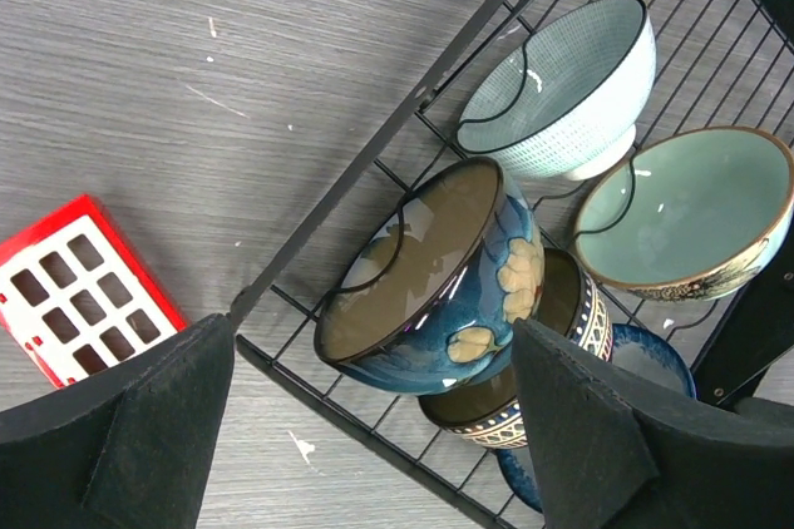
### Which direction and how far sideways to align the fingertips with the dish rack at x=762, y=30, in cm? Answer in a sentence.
The lateral offset of the dish rack at x=762, y=30 from the gripper fingertips is 29.8 cm to the right.

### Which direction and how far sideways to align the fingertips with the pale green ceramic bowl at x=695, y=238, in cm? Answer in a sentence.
The lateral offset of the pale green ceramic bowl at x=695, y=238 from the gripper fingertips is 18.1 cm to the right.

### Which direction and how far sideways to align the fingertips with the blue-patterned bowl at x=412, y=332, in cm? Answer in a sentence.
The lateral offset of the blue-patterned bowl at x=412, y=332 from the gripper fingertips is 1.5 cm to the right.

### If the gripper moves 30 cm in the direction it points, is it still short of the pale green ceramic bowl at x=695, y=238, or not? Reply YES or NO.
NO

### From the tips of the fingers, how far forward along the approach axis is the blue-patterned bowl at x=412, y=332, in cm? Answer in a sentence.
Along the tool axis, the blue-patterned bowl at x=412, y=332 sits beyond the tool tip by 2.9 cm.

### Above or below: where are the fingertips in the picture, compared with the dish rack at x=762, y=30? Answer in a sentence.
The fingertips appear below the dish rack at x=762, y=30 in the picture.

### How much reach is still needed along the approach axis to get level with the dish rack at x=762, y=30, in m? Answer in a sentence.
Along the gripper's pointing direction, the dish rack at x=762, y=30 lies ahead of the fingertips by 0.320 m.

